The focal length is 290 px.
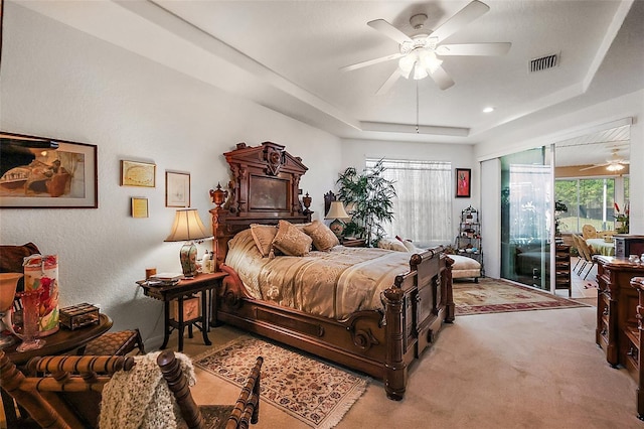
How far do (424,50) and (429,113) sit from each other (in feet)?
8.51

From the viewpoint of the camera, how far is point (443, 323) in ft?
11.1

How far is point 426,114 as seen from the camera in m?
4.79

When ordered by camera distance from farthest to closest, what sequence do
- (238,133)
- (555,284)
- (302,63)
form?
(555,284) → (238,133) → (302,63)

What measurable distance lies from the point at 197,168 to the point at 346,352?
2.44 meters

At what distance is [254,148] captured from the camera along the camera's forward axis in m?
3.72

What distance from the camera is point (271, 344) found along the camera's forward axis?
2.84 meters

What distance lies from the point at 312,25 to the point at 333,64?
71 cm

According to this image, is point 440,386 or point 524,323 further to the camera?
point 524,323

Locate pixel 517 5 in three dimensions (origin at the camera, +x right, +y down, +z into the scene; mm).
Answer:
(1505, -1606, 2242)

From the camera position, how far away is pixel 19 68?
203cm

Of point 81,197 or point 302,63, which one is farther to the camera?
point 302,63

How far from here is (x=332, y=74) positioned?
3.39 metres

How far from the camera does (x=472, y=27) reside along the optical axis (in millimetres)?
2520

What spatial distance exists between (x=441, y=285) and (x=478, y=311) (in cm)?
92

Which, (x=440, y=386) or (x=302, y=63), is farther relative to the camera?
(x=302, y=63)

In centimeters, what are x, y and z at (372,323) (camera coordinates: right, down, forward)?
(38, 82, 220)

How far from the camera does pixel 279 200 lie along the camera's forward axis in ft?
13.8

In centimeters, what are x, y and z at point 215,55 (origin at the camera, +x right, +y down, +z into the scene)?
(-99, -148, 273)

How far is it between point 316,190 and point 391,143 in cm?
204

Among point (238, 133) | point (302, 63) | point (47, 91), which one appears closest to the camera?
point (47, 91)

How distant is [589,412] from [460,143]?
518 cm

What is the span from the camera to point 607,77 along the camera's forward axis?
10.2 ft
